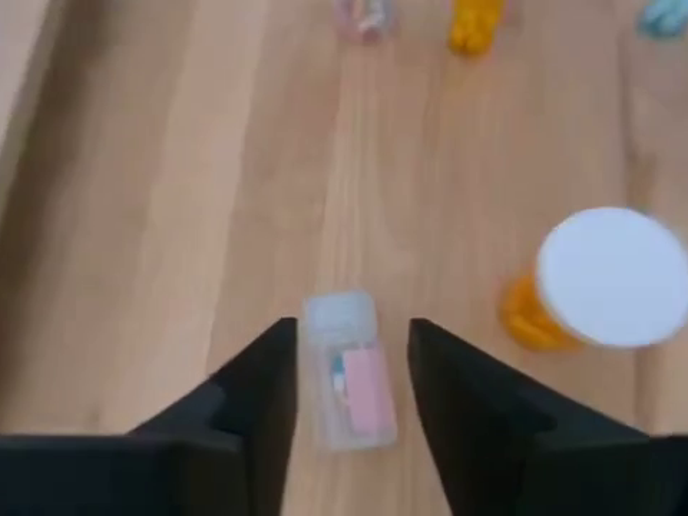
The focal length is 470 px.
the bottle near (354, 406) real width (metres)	0.03
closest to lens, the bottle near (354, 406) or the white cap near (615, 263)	white cap
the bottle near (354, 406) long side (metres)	0.07
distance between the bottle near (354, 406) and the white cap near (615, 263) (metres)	0.11
